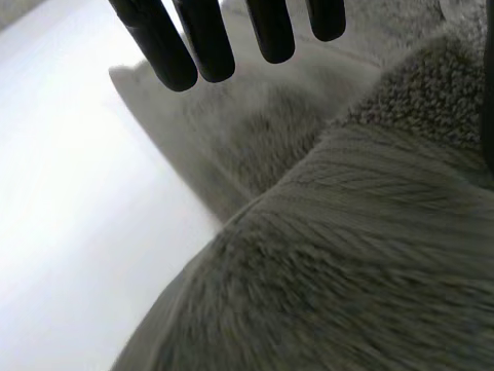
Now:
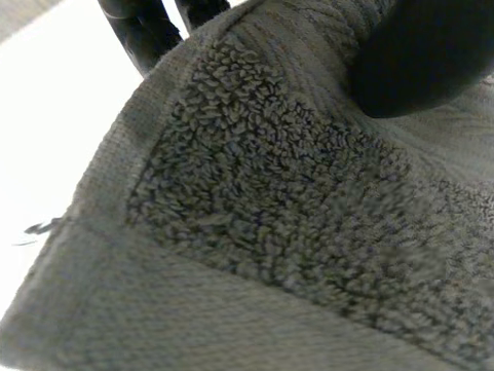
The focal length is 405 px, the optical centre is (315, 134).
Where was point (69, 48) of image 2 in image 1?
[15, 76]
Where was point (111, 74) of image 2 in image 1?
[59, 103]
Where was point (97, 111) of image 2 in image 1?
[42, 144]
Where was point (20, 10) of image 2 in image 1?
out of view
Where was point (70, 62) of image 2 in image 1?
[15, 90]
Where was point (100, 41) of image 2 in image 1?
[48, 68]
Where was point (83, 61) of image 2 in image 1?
[30, 89]
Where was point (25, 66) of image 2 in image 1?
out of view
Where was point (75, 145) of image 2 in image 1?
[18, 182]
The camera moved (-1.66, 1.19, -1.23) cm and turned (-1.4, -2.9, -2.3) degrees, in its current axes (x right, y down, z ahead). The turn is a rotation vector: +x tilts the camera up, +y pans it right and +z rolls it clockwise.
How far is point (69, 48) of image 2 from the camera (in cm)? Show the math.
Same point in image 1: (15, 76)
Lens distortion: small
Corrected for the turn = (15, 76) rotated by (1.4, 2.9, 2.3) degrees = (47, 57)
Disparity in x = 47 - 69 = -22 px
Pixels from centre = 47 - 315 = -268 px
Depth = (focal length * move right - pixels from centre * move ahead) / disparity = (405 * (-1.66) - (-268) * (-1.23)) / (-22) = (-672.3 - 329.64) / (-22) = -1001.94 / (-22) = 45.5 cm
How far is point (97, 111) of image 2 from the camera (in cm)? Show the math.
Same point in image 1: (42, 144)
Lens distortion: small
Corrected for the turn = (42, 144) rotated by (1.4, 2.9, 2.3) degrees = (71, 124)
Disparity in x = 71 - 97 = -26 px
Pixels from centre = 71 - 315 = -244 px
Depth = (focal length * move right - pixels from centre * move ahead) / disparity = (405 * (-1.66) - (-244) * (-1.23)) / (-26) = (-672.3 - 300.12) / (-26) = -972.42 / (-26) = 37.4 cm
